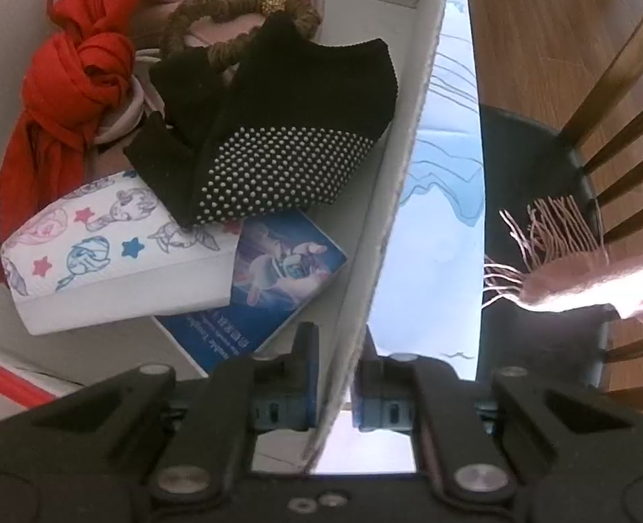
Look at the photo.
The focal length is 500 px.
blue booklet pixel:
x=278, y=275
pixel x=549, y=238-the star-printed pack at x=109, y=255 closer to camera:
the star-printed pack at x=109, y=255
pixel of the black dotted sock:
x=278, y=133
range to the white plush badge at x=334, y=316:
can't see any white plush badge
